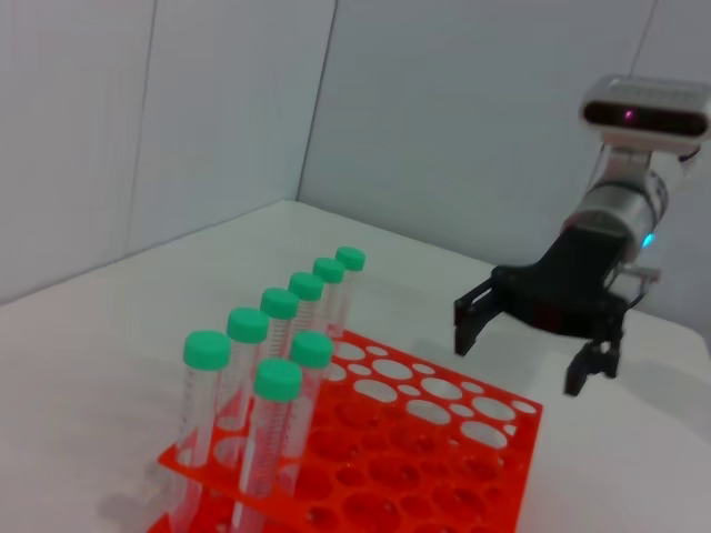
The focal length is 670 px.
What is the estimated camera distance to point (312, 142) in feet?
3.153

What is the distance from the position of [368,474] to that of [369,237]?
573mm

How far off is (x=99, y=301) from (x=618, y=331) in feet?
1.318

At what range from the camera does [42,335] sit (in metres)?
0.500

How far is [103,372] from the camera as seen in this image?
1.559ft

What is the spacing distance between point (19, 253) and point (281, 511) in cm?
33.3

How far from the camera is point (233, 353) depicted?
0.343 meters

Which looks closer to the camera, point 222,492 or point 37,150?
point 222,492

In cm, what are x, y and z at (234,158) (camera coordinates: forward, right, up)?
(78.9, -13.2, 13.0)

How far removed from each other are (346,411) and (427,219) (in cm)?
56.7

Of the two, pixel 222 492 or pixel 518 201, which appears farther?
pixel 518 201

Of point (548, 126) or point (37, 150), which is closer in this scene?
point (37, 150)

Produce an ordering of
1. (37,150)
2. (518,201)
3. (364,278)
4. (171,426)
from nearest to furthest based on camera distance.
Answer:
(171,426), (37,150), (364,278), (518,201)

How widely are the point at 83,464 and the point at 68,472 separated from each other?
0.40 inches

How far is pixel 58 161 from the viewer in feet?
1.752

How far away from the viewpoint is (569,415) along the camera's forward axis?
58.0 cm

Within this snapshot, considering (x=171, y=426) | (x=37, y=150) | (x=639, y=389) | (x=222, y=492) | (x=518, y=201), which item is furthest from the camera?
(x=518, y=201)

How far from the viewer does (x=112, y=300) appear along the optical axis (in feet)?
1.884

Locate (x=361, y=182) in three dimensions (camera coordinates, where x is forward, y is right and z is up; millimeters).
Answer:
(955, 19, 123)

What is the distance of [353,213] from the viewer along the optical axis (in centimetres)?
97.1

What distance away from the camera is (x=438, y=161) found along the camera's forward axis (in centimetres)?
91.4

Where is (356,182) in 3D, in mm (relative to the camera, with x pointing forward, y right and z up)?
(958, 11, 123)

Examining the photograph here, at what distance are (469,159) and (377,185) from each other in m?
0.133
